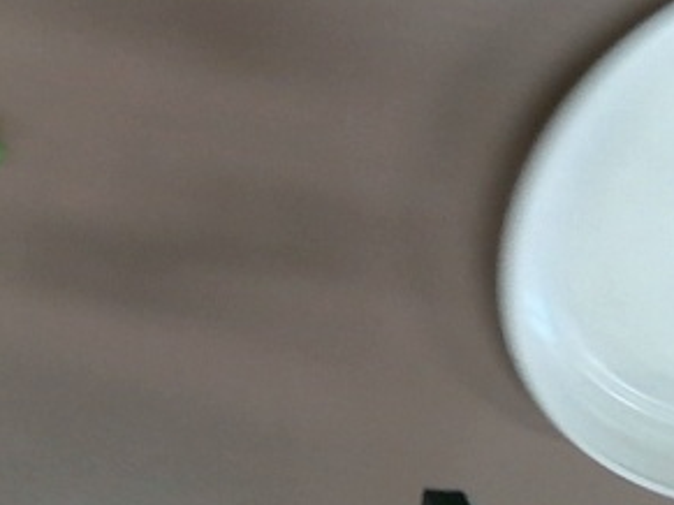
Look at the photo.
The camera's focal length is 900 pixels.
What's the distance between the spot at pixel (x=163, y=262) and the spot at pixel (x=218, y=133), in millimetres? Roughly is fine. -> Looks like 53mm.
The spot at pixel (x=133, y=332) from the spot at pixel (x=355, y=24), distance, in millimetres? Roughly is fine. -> I'd say 138mm.
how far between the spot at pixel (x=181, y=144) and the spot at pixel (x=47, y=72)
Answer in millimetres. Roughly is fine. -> About 51mm, straight-line.
